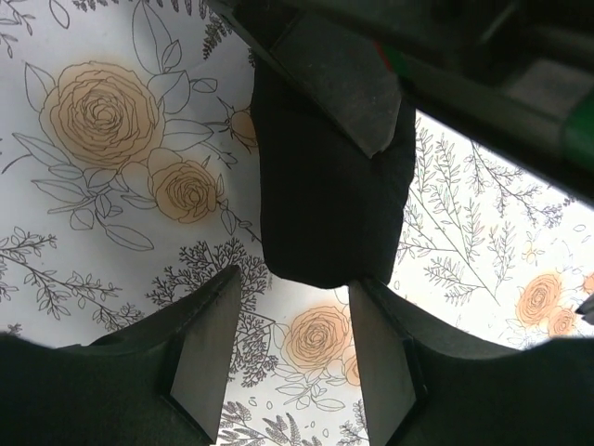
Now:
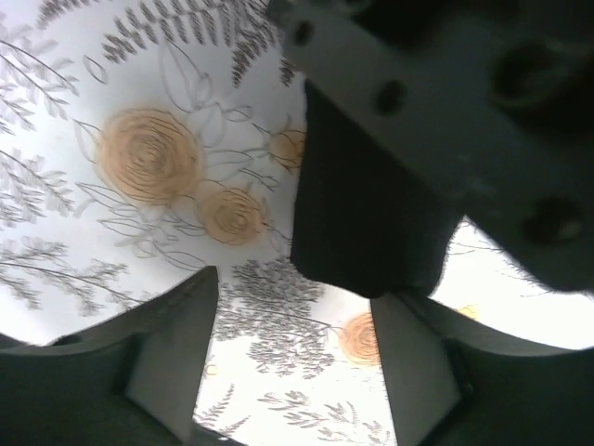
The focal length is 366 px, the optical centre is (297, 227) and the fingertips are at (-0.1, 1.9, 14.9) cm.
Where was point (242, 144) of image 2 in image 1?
[204, 116]
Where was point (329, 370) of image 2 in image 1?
[272, 375]
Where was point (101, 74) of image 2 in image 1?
[64, 19]
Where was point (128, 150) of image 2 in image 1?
[81, 103]
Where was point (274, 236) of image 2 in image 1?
[227, 217]
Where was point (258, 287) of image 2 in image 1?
[205, 274]
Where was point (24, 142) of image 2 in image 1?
out of view
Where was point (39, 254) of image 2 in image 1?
out of view
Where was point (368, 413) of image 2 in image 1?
[307, 428]
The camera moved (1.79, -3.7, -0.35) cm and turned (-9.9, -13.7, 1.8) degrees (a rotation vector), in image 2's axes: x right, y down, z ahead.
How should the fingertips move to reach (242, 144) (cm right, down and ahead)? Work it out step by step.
Same point in image 1: (204, 116)
Lens distortion: small
Corrected for the turn = (204, 116) rotated by (9.9, 13.7, -1.8) degrees = (286, 49)
Disparity in y = 49 − 144 = -95 px
Pixels from centre = 49 − 227 = -178 px
Depth = (focal length × move down − pixels from centre × move ahead) ÷ disparity = (366 × (-3.7) − (-178) × (-0.35)) ÷ (-95) = (-1354.2 − 62.3) ÷ (-95) = -1416.5 ÷ (-95) = 14.9 cm
Right of the camera = (x − centre x) × depth ÷ focal length = (242 − 297) × 14.9 ÷ 366 = -2.2 cm
Down from the camera = (y − centre y) × depth ÷ focal length = (144 − 227) × 14.9 ÷ 366 = -3.4 cm
Offset = (right, down, depth) − fingertips = (-2.2, -3.4, 14.9) − (-0.1, 1.9, 14.9) = (-2.1, -5.3, 0.0) cm
Between the fingers? no
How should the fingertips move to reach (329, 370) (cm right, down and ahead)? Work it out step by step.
Same point in image 1: (272, 375)
Lens distortion: small
Corrected for the turn = (272, 375) rotated by (9.9, 13.7, -1.8) degrees = (363, 306)
Disparity in y = 306 − 370 = -64 px
Pixels from centre = 306 − 227 = 79 px
Depth = (focal length × move down − pixels from centre × move ahead) ÷ disparity = (366 × (-3.7) − 79 × (-0.35)) ÷ (-64) = (-1354.2 − (-27.65)) ÷ (-64) = -1326.55 ÷ (-64) = 20.7 cm
Right of the camera = (x − centre x) × depth ÷ focal length = (329 − 297) × 20.7 ÷ 366 = 1.8 cm
Down from the camera = (y − centre y) × depth ÷ focal length = (370 − 227) × 20.7 ÷ 366 = 8.1 cm
Offset = (right, down, depth) − fingertips = (1.8, 8.1, 20.7) − (-0.1, 1.9, 14.9) = (1.9, 6.2, 5.8) cm
Between the fingers? no
